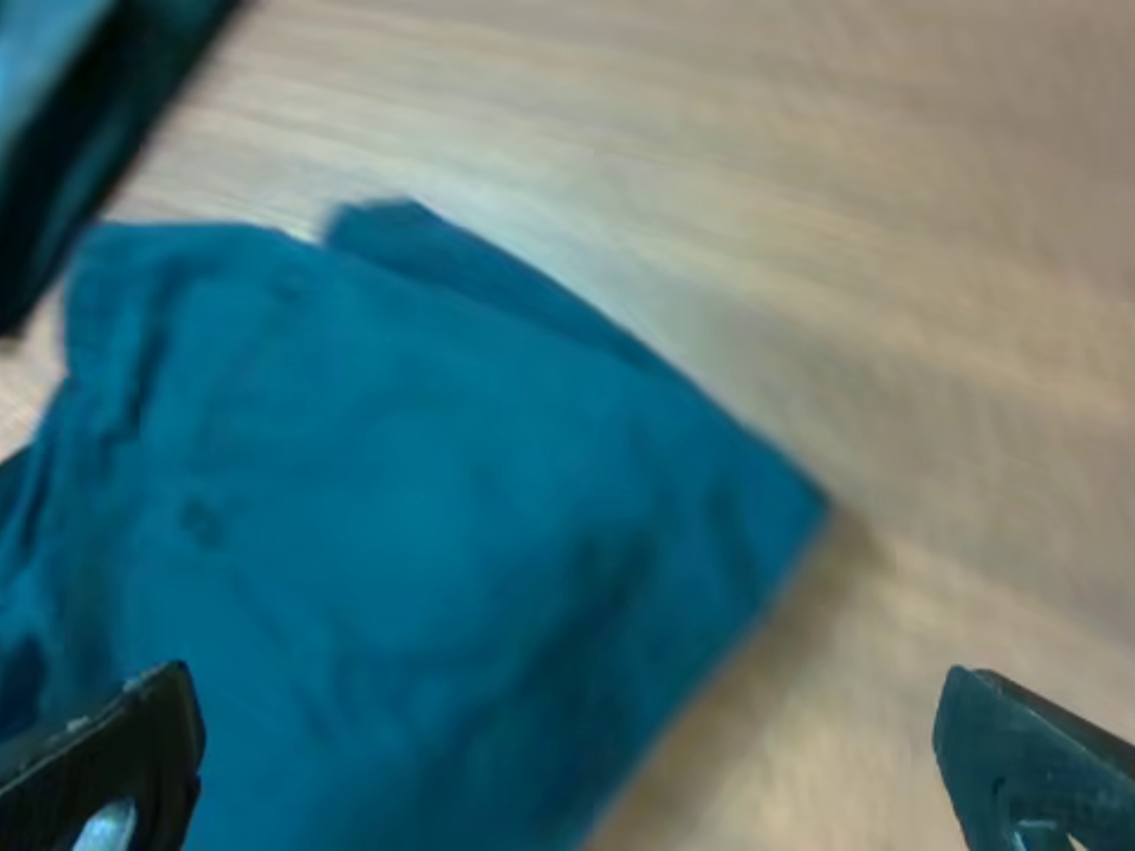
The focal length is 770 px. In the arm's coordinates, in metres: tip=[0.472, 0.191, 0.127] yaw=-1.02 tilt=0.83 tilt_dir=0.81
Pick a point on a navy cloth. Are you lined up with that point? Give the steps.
Navy cloth: at (374, 492)
Spot straight below the gripper: (718, 712)
Offset right in the picture ≈ -0.081 m
Offset up in the picture ≈ 0.055 m
Picture right, in the arm's axes = (cos(yaw), sin(yaw)) = (cos(-1.02), sin(-1.02)) = (0.523, -0.852)
Picture up, in the arm's axes = (-sin(yaw), cos(yaw)) = (0.852, 0.523)
Move = offset right * picture right + offset up * picture up = -0.081 * (0.523, -0.852) + 0.055 * (0.852, 0.523) = (0.004, 0.098) m
Goal = tip + move = (0.472, 0.191) + (0.004, 0.098) = (0.476, 0.289) m
Length of the move = sqrt(0.004^2 + 0.098^2) = 0.098 m
Lined up (within 0.02 m)? 0.098 >= 0.02, so no
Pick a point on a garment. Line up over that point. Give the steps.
Garment: at (3, 93)
Spot straight below the gripper: (718, 712)
Offset right in the picture ≈ -0.313 m
Offset up in the picture ≈ 0.271 m
Picture right, in the arm's axes = (cos(yaw), sin(yaw)) = (cos(-1.02), sin(-1.02)) = (0.523, -0.852)
Picture up, in the arm's axes = (-sin(yaw), cos(yaw)) = (0.852, 0.523)
Move = offset right * picture right + offset up * picture up = -0.313 * (0.523, -0.852) + 0.271 * (0.852, 0.523) = (0.067, 0.408) m
Goal = tip + move = (0.472, 0.191) + (0.067, 0.408) = (0.539, 0.599) m
Length of the move = sqrt(0.067^2 + 0.408^2) = 0.413 m
Lined up before moving (within 0.02 m)? 0.413 >= 0.02, so no
